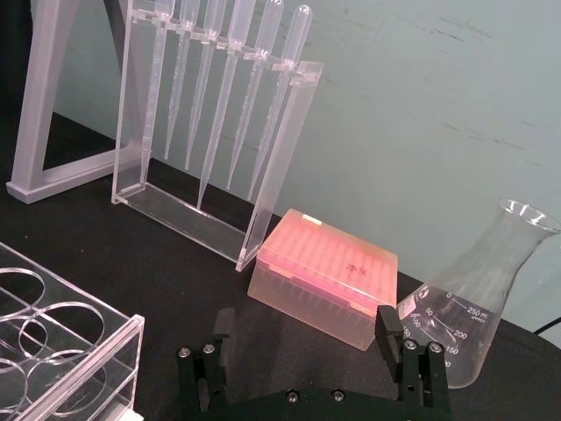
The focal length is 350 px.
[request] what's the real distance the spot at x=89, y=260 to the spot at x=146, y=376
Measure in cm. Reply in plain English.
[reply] A straight line from the spot at x=89, y=260 to the spot at x=146, y=376 would be 12.9 centimetres long.
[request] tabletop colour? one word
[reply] Black
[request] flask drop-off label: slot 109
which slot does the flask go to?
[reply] The flask goes to slot 109.
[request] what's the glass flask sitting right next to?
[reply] It's next to the box with the pink lid.
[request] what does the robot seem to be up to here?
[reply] It seems to be doing a lab handling task, with the gripper open in front of the pipette tip box.
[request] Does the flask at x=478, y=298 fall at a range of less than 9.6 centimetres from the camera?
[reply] no
